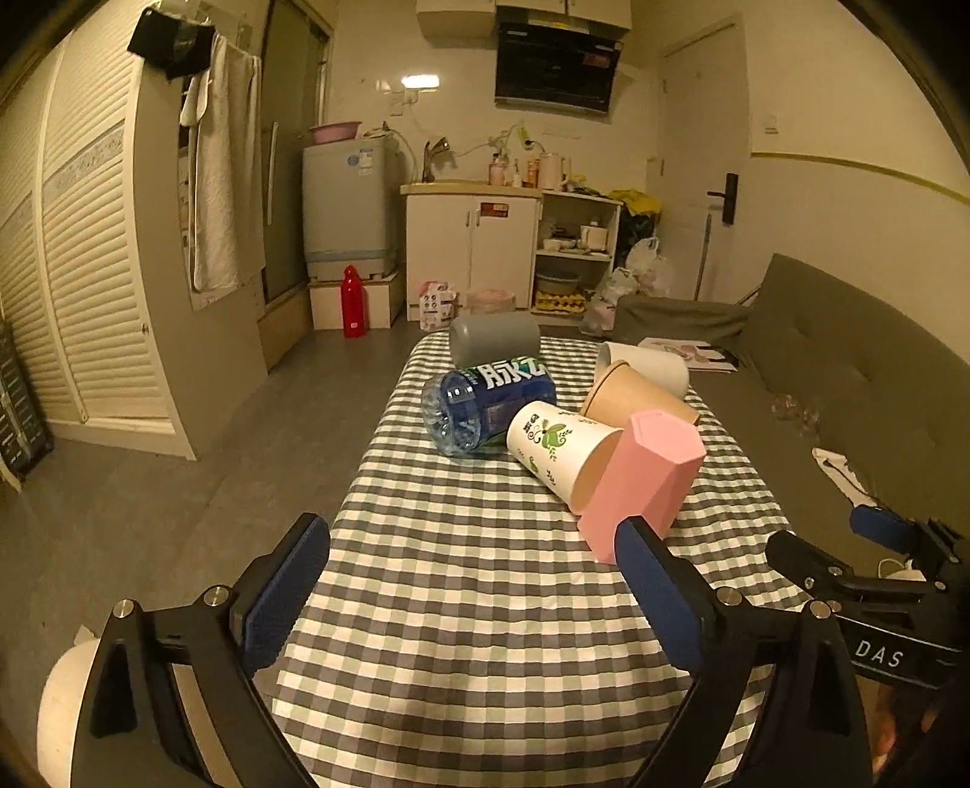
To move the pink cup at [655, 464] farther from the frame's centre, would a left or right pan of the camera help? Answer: Left
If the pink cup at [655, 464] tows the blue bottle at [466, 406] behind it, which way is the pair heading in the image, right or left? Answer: Right
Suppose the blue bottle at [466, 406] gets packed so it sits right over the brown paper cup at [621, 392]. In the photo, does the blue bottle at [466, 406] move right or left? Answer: Right
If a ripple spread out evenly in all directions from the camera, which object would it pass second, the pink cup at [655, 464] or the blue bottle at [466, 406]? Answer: The blue bottle
